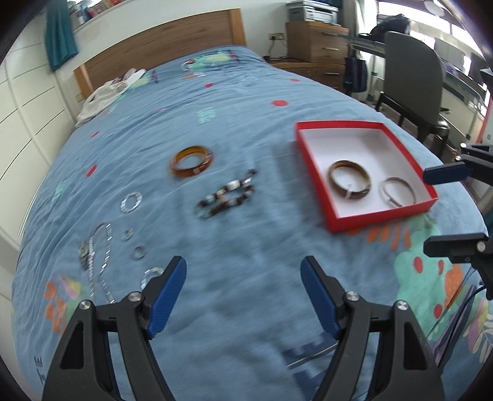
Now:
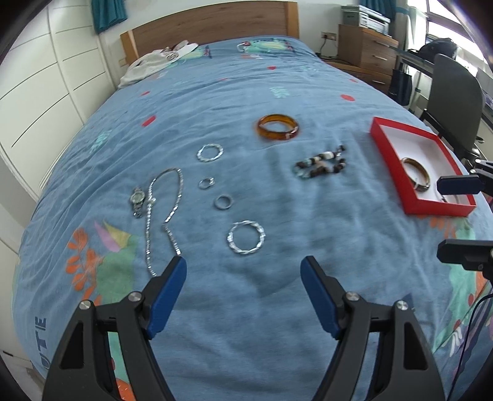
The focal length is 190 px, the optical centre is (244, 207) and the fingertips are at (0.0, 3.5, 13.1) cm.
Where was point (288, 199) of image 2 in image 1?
[187, 244]
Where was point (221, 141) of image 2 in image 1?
[140, 188]
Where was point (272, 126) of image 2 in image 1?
[186, 162]
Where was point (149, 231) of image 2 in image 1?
[92, 281]
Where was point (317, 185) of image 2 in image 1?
[217, 223]
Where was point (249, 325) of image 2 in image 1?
[164, 357]
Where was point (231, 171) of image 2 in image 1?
[145, 220]
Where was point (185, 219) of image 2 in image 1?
[113, 270]
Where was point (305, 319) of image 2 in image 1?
[204, 355]
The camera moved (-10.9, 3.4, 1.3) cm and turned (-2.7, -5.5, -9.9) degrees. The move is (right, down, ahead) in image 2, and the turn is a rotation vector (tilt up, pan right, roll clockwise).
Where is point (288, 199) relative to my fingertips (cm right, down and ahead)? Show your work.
Same point in image 1: (187, 244)
Lens distortion: small
Corrected for the turn = (187, 244) rotated by (2.7, 5.5, 9.9) degrees = (202, 226)
Disparity in x = 202 - 288 = -86 px
Pixels from centre = 202 - 244 = -42 px
Depth = (focal length * move right - pixels from centre * move ahead) / disparity = (190 * (-10.9) - (-42) * 1.3) / (-86) = (-2071 - (-54.6)) / (-86) = -2016.4 / (-86) = 23.4 cm
Right of the camera ≈ 5.6 cm
Down from the camera ≈ -1.0 cm
Offset = (right, down, depth) - fingertips = (5.6, -1.0, 23.4) - (0.0, 3.5, 13.1) = (5.6, -4.5, 10.3) cm
If I closed now, would that point be between the fingertips? no
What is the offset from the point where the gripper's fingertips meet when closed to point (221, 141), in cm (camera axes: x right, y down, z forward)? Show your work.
Same point in image 1: (140, 188)
Lens distortion: too large to triangulate
Depth by eye ≈ 30.6 cm
Right of the camera ≈ -3.8 cm
Down from the camera ≈ -11.1 cm
Offset = (right, down, depth) - fingertips = (-3.8, -11.1, 30.6) - (0.0, 3.5, 13.1) = (-3.8, -14.6, 17.5) cm
If I closed now, would that point be between the fingertips? no
